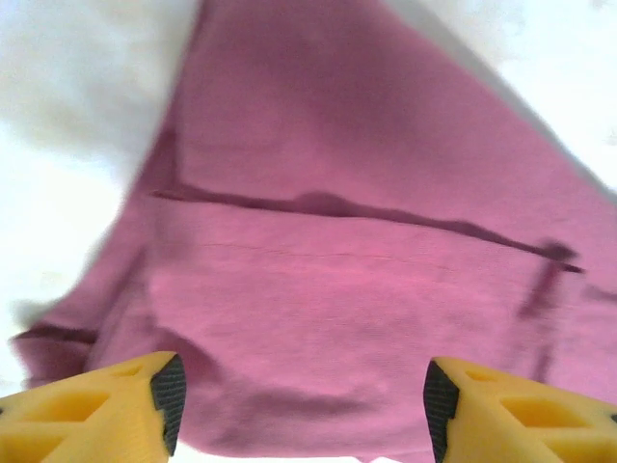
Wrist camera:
Q1. Which of pixel (x=41, y=331) and pixel (x=461, y=278) is the camera farther from? Answer in a sentence.
A1. Seen from the camera, of pixel (x=41, y=331) and pixel (x=461, y=278) the further one is pixel (x=461, y=278).

Q2. Is pixel (x=128, y=33) less than 200 mm away from where the picture was taken? Yes or no?
A2. yes

Q3. Estimate the camera's range to pixel (x=372, y=194). Use millimetres. Answer in a sentence.
A3. Pixel (x=372, y=194) sits 146 mm from the camera.

